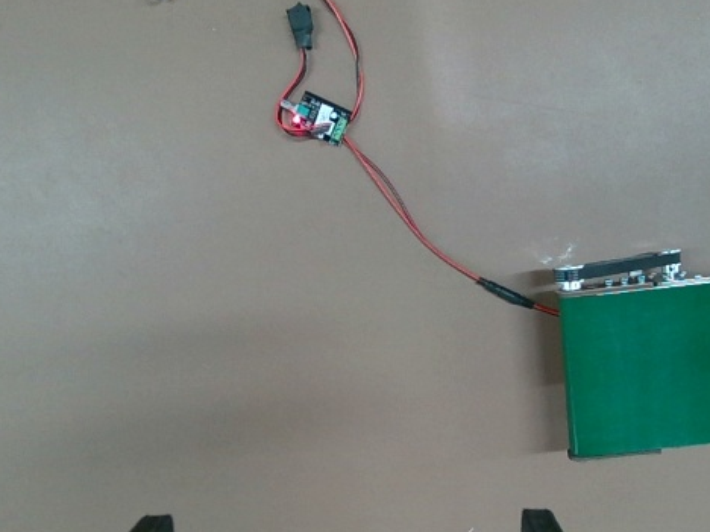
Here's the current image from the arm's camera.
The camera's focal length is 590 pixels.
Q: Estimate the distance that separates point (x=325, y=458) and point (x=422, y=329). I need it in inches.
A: 6.7
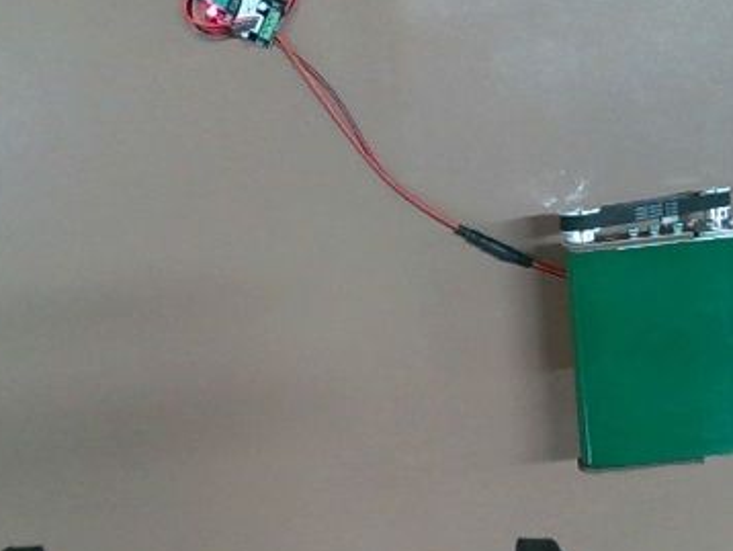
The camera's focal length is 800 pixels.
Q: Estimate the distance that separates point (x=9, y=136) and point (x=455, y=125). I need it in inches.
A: 12.8
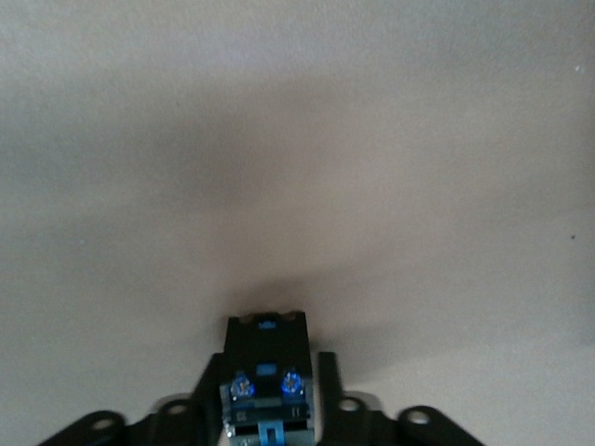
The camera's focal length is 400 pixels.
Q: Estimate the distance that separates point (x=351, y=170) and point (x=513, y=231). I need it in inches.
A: 2.6
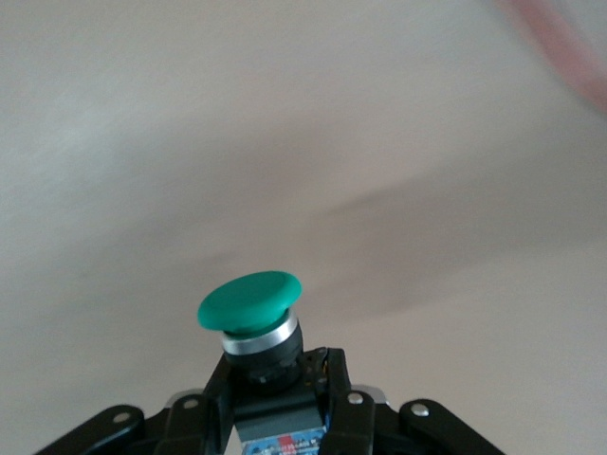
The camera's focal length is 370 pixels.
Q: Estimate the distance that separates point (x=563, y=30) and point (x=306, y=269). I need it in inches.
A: 6.7
